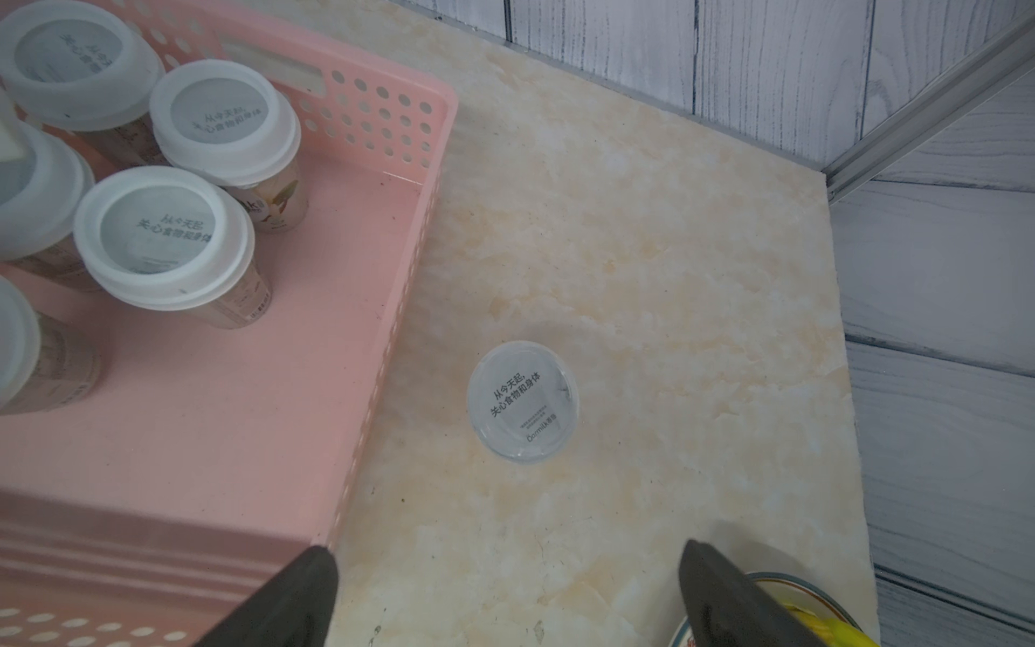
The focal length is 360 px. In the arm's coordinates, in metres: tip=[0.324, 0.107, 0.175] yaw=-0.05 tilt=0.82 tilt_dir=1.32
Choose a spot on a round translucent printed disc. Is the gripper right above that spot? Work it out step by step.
Round translucent printed disc: pixel (524, 411)
Where the gripper would land: (464, 504)
Offset right in the image ≈ 0.028 m
Offset up in the image ≈ 0.051 m
Image right, in the arm's axes = (cos(yaw), sin(yaw)) = (cos(-0.05), sin(-0.05)) = (0.999, -0.050)
Image up, in the arm's axes = (-sin(yaw), cos(yaw)) = (0.050, 0.999)
Move = offset right × image right + offset up × image up = 0.028 × (0.999, -0.050) + 0.051 × (0.050, 0.999) = (0.031, 0.050) m
New position = tip + move = (0.324, 0.107) + (0.031, 0.050) = (0.355, 0.157) m
Distance to move = √(0.031² + 0.050²) = 0.059 m
Lined up (within 0.02 m)? 0.059 ≥ 0.02, so no
